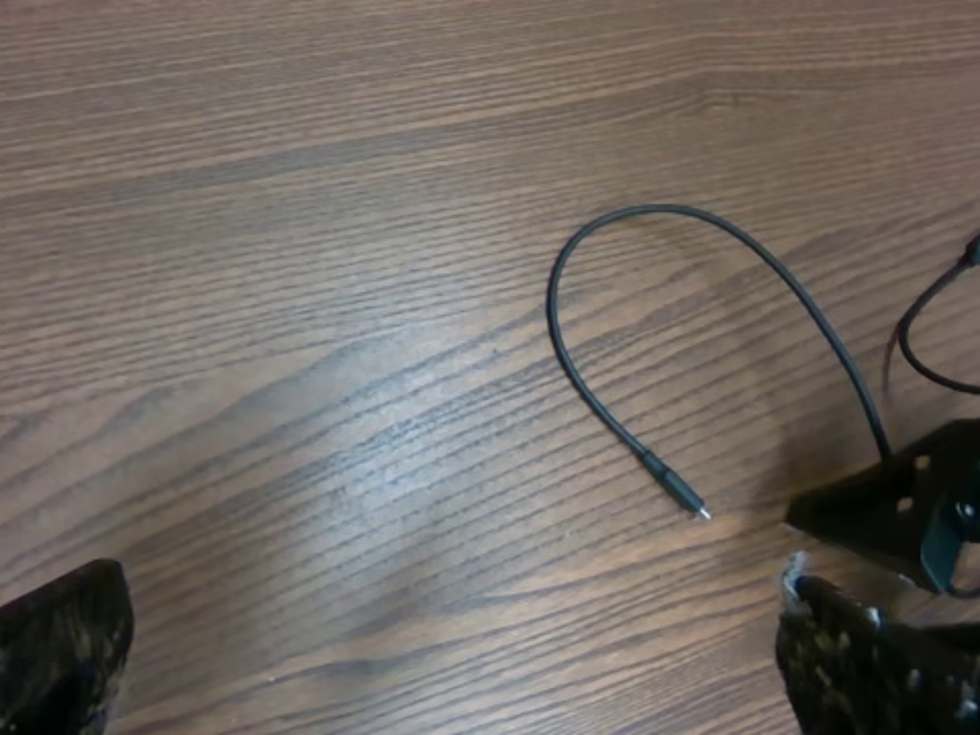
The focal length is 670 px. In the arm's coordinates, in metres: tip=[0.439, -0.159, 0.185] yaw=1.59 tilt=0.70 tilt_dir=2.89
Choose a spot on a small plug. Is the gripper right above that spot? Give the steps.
Small plug: at (670, 480)
Where the gripper would land: (360, 542)
Gap right in the picture ≈ 0.142 m
Gap up in the picture ≈ 0.028 m
Picture right, in the arm's axes = (cos(yaw), sin(yaw)) = (cos(1.59), sin(1.59)) = (-0.019, 1.000)
Picture up, in the arm's axes = (-sin(yaw), cos(yaw)) = (-1.000, -0.019)
Move = gap right × picture right + gap up × picture up = 0.142 × (-0.019, 1.000) + 0.028 × (-1.000, -0.019) = (-0.031, 0.141) m
Goal = tip + move = (0.439, -0.159) + (-0.031, 0.141) = (0.408, -0.018) m
Length of the move = √((-0.031)² + 0.141²) = 0.144 m
Lined up (within 0.02 m)? 0.144 ≥ 0.02, so no
